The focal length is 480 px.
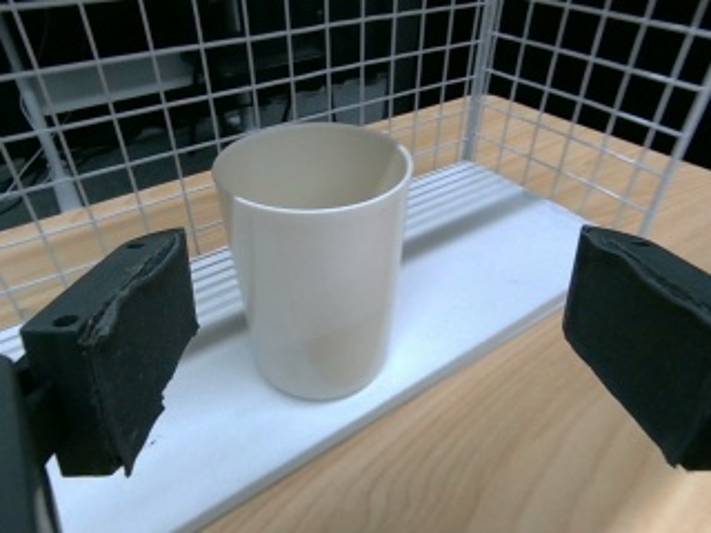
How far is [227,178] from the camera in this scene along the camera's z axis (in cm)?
18.5

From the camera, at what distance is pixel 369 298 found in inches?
7.23

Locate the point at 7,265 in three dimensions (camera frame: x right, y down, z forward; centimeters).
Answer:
(-23.0, -0.1, 31.4)

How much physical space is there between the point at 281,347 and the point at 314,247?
0.186 feet

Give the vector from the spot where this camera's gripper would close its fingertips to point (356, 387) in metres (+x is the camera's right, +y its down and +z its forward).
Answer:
(-0.008, 0.053, 0.106)

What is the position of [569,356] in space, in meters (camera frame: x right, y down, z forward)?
(0.116, 0.049, 0.263)

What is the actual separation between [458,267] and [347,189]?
0.363ft

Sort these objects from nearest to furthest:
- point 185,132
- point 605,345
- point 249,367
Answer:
point 605,345
point 249,367
point 185,132

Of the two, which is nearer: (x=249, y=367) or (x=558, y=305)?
(x=249, y=367)

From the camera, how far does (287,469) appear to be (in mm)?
201

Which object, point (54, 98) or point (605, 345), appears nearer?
point (605, 345)

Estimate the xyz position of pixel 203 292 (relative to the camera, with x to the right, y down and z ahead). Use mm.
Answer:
(-88, 15, 279)

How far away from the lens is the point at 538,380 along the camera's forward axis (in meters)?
0.249

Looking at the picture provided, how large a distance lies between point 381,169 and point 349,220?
52 millimetres

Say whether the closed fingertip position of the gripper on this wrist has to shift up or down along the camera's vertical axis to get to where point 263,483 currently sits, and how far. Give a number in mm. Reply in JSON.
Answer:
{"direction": "down", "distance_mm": 86}

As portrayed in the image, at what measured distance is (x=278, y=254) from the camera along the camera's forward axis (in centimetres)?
16.4

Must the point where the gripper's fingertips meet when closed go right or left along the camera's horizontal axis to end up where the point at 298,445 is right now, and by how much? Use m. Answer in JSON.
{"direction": "left", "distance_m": 0.033}

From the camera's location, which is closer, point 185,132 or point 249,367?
point 249,367

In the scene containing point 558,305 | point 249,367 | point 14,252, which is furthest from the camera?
point 14,252

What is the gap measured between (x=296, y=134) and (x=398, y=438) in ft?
0.467

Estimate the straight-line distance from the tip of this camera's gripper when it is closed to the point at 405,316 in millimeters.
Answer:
154

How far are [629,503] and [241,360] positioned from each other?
0.182 metres

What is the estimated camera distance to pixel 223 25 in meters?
1.439

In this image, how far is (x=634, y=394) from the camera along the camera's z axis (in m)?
0.082

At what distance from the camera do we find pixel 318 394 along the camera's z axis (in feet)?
0.701

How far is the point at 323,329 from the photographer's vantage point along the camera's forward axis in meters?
0.186

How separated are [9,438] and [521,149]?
478mm
